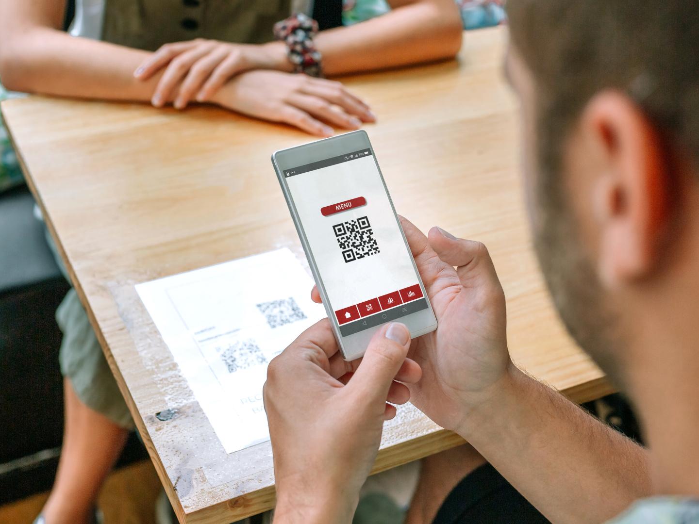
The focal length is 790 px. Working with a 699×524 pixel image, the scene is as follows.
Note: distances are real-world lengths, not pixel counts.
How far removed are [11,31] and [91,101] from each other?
20cm

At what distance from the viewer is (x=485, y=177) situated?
1140 millimetres

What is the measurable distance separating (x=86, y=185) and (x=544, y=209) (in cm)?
78

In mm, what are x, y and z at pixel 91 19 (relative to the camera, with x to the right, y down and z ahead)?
(-471, -444, 1444)

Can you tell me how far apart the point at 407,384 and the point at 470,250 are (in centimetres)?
15

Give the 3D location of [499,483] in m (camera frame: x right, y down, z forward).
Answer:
(0.16, 0.24, 0.87)

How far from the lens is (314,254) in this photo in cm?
76

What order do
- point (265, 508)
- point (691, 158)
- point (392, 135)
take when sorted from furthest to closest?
point (392, 135)
point (265, 508)
point (691, 158)

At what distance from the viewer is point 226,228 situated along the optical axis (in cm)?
101

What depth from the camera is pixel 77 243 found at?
3.20 ft

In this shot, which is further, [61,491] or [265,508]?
[61,491]

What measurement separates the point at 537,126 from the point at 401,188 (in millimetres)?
647

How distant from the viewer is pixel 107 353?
2.71 ft

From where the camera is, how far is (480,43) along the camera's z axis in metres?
1.60

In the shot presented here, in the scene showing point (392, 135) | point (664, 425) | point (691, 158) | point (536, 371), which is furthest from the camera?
point (392, 135)

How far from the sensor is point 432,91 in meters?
1.39

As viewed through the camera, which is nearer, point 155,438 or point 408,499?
point 155,438

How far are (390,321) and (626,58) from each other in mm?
427

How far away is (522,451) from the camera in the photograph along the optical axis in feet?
2.46

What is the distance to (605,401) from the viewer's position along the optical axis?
1.22m

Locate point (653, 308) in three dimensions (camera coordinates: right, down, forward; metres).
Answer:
(0.16, 0.02, 0.42)

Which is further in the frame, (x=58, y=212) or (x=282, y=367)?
(x=58, y=212)

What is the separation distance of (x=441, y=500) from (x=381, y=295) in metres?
0.27
